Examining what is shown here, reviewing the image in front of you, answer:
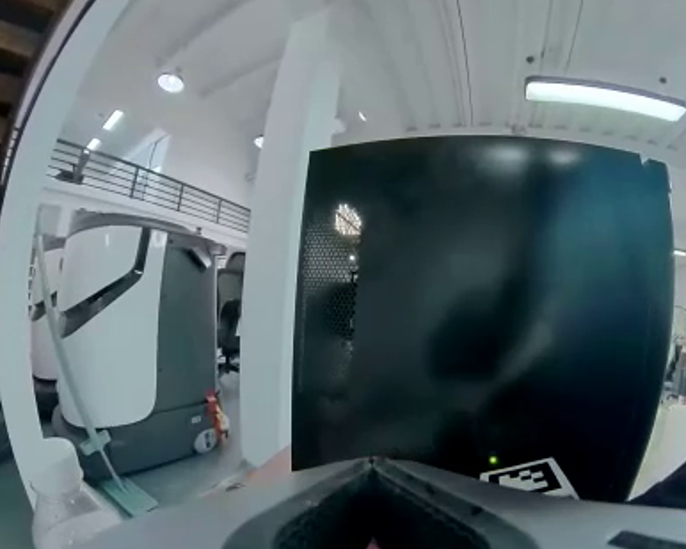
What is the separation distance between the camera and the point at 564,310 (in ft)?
0.61

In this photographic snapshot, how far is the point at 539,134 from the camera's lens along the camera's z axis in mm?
2108

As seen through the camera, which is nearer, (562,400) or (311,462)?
(562,400)

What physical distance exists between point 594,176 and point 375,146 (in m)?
0.21

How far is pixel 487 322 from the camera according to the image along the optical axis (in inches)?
8.22

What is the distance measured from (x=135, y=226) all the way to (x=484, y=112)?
2.75m

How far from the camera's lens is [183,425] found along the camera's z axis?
3.343ft

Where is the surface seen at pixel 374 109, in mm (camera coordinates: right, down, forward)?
(233, -1378, 2115)

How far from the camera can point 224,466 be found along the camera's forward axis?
3.308 ft

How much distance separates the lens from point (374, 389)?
0.24m

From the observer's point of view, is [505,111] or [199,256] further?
[505,111]

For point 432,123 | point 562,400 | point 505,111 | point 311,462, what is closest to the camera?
point 562,400

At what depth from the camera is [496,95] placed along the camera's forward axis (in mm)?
1926

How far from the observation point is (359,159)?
27.8cm

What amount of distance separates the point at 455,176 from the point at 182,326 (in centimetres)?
123.5

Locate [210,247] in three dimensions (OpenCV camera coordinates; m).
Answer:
(-0.629, -0.141, 1.243)

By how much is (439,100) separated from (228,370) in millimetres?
3107

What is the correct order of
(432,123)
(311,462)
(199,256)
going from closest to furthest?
(311,462)
(199,256)
(432,123)

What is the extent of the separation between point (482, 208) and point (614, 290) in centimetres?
14.0

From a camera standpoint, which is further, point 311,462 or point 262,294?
point 262,294

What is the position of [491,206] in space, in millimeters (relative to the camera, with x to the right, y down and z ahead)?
(130, -64, 221)

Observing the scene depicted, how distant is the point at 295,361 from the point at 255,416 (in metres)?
1.02

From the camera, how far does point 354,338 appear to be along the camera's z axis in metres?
0.26
